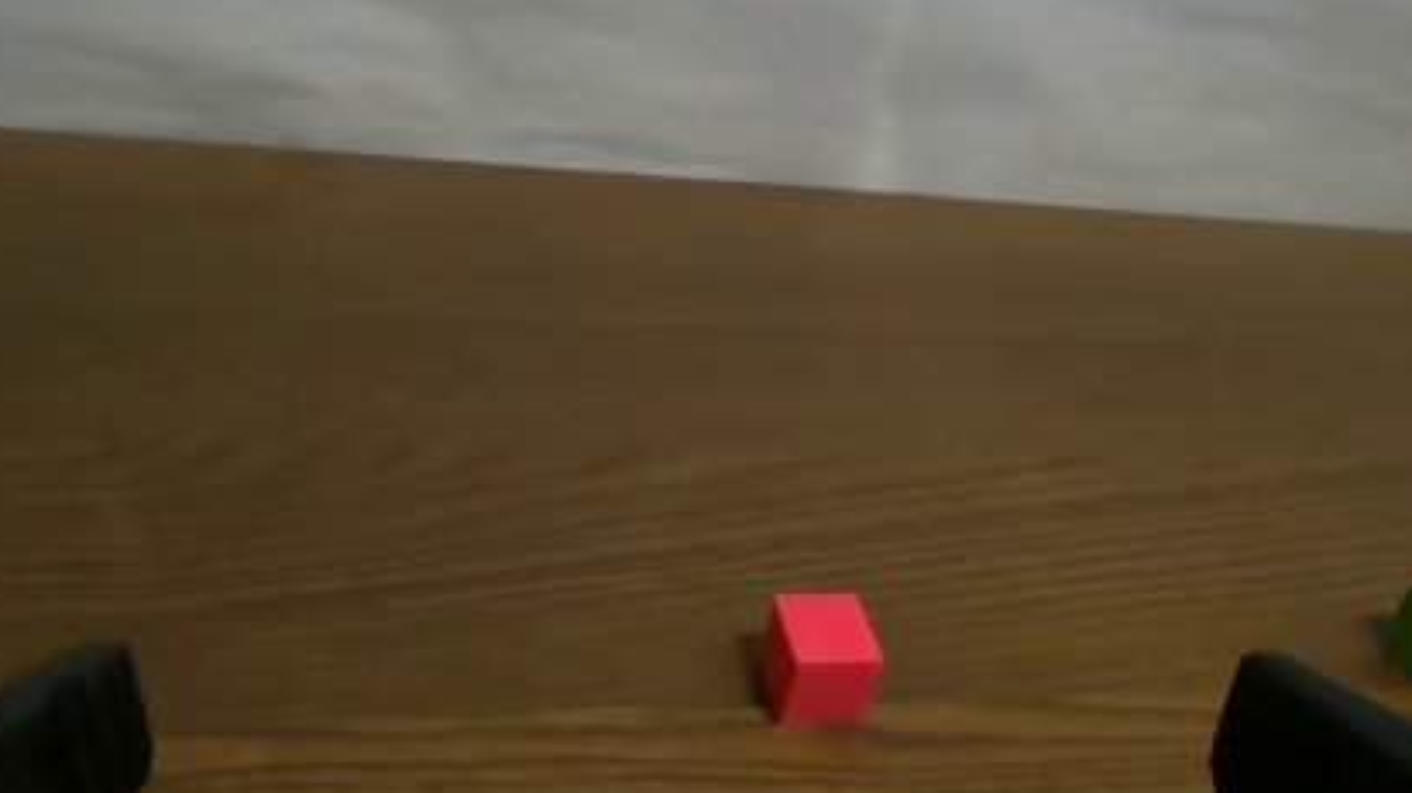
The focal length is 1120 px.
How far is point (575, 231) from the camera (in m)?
0.578
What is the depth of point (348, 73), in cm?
60.1
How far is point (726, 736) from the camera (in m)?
0.313
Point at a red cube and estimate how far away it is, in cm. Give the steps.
Position in the image: (822, 650)
Edges: (822, 595), (822, 722)
Size in the image = 722 - 595 = 127 px
True size ≈ 3.6 cm
Distance from the camera = focal length · true size / size in the image = 1120 · 3.6 / 127 = 31.7 cm
